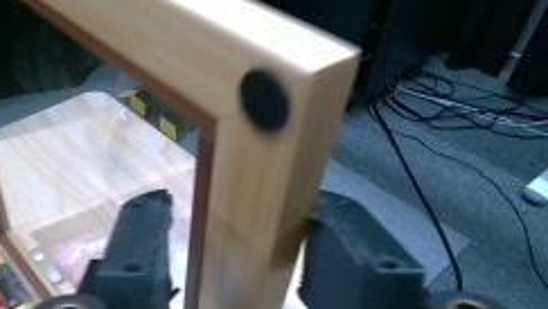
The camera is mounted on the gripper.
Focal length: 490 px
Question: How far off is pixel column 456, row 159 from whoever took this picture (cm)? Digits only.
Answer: 167.0

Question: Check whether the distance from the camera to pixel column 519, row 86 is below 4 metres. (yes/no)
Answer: yes

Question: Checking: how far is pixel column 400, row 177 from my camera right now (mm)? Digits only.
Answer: 1569

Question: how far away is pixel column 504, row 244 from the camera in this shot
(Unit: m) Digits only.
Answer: 1.403

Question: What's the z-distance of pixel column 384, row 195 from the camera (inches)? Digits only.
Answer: 59.0

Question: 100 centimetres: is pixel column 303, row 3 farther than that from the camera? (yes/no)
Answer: yes

